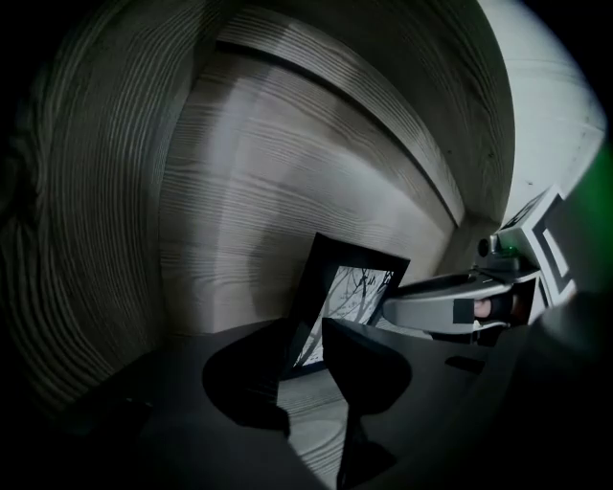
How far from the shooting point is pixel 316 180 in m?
0.124

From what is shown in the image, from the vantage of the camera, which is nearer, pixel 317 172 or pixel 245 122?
pixel 245 122

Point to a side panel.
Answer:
(86, 238)

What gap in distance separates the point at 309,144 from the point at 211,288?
0.519 ft

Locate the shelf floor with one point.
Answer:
(316, 431)

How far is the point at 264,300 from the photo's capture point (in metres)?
0.147

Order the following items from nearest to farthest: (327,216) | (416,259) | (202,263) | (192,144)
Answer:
1. (192,144)
2. (202,263)
3. (327,216)
4. (416,259)

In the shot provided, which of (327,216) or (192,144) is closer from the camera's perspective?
(192,144)

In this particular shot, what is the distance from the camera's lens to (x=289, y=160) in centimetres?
10.9

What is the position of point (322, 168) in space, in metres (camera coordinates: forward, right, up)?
(0.122, 0.014, 0.070)

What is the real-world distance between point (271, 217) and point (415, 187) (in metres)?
0.211

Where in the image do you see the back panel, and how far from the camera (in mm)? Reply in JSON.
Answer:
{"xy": [287, 182], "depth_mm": 115}

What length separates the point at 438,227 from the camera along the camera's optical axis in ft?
0.836

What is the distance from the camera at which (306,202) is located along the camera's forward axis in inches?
5.03

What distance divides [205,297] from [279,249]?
88 millimetres

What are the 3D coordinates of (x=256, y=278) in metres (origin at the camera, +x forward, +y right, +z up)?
(0.135, -0.049, -0.032)

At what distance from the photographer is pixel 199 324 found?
4.96 inches

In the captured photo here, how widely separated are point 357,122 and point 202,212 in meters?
0.166

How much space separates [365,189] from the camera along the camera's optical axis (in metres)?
0.147

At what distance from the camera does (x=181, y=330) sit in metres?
0.119
